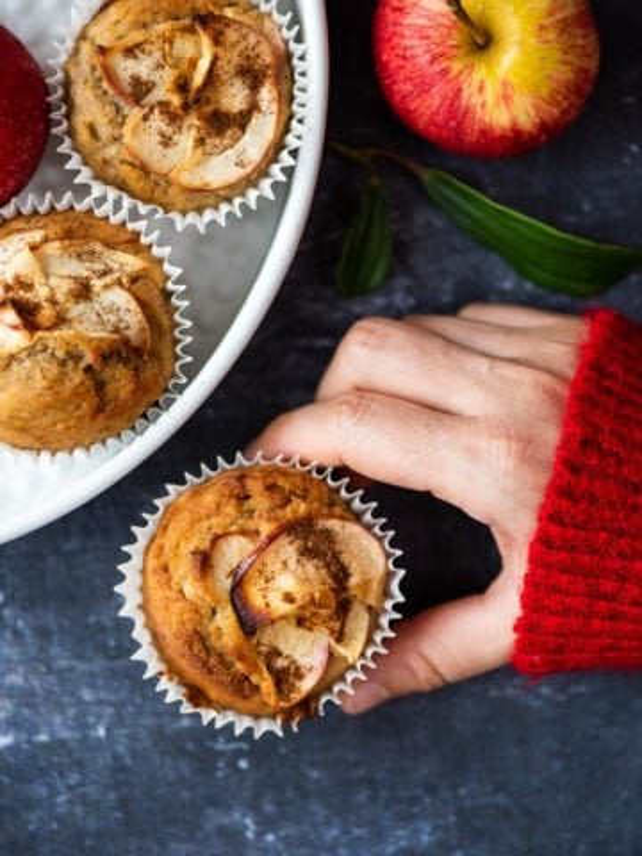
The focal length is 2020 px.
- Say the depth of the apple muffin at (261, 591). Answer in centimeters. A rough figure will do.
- 51 cm
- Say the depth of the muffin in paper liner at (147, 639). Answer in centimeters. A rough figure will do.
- 53 cm
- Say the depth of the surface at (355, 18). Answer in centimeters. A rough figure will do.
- 58 cm
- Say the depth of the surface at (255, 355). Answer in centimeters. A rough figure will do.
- 58 cm
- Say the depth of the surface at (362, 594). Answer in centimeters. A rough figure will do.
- 52 cm
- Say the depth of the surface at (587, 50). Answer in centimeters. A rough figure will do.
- 54 cm
